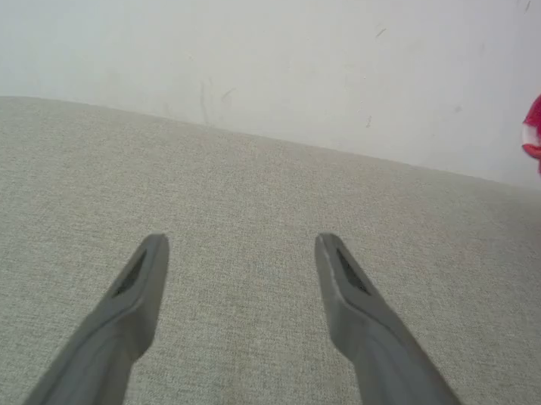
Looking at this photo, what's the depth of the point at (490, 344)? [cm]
About 22.5cm from the camera.

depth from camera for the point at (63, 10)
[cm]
It's roughly 51.1cm from the lens.

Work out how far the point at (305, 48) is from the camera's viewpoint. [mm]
About 532mm from the camera.

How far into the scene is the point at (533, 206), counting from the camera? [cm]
Somewhere near 40.4cm.

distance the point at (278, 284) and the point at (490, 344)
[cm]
Roughly 13.0cm in a straight line.

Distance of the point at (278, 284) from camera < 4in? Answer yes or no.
No

